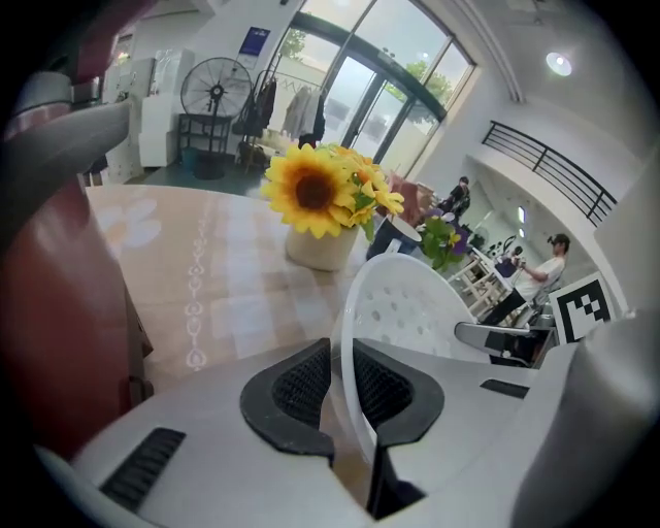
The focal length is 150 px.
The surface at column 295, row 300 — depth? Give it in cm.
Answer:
In this image, the depth of the surface at column 295, row 300 is roughly 18.4cm.
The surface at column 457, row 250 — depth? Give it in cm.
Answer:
In this image, the depth of the surface at column 457, row 250 is roughly 24.8cm.
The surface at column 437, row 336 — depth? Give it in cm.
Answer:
In this image, the depth of the surface at column 437, row 336 is roughly 14.0cm.
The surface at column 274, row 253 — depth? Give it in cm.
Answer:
In this image, the depth of the surface at column 274, row 253 is roughly 22.0cm.
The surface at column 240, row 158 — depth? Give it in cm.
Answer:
In this image, the depth of the surface at column 240, row 158 is roughly 195.2cm.
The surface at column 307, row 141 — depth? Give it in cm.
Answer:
In this image, the depth of the surface at column 307, row 141 is roughly 203.6cm.
